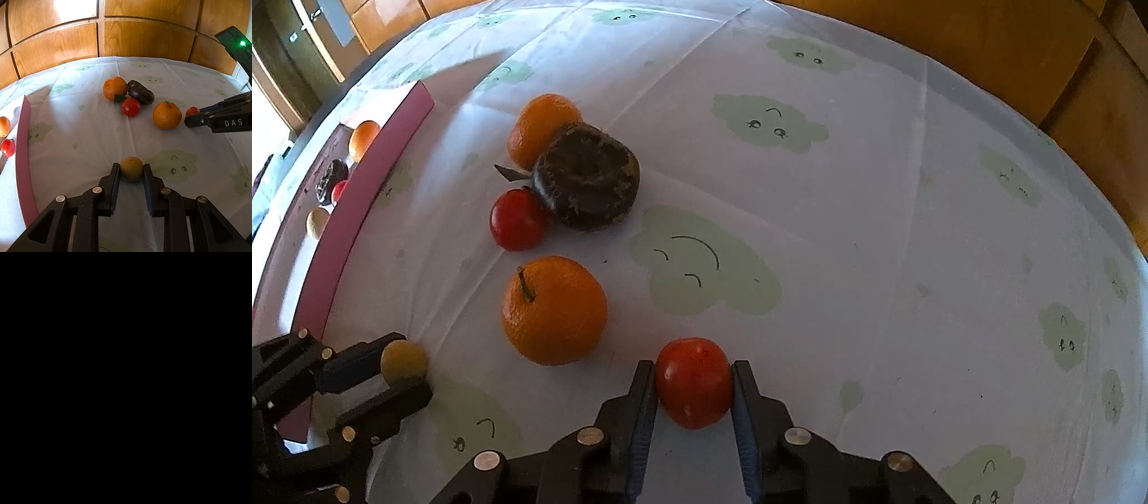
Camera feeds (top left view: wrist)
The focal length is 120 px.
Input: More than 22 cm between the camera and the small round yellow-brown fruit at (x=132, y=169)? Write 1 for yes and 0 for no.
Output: 0
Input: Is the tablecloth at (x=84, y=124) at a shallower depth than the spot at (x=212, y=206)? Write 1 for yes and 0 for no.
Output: 0
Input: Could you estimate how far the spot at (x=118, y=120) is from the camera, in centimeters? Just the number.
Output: 17.1
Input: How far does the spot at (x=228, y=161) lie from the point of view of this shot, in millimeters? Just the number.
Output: 128
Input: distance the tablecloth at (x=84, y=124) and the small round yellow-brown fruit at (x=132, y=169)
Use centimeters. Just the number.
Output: 9.6
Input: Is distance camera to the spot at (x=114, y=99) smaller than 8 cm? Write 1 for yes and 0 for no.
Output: 0
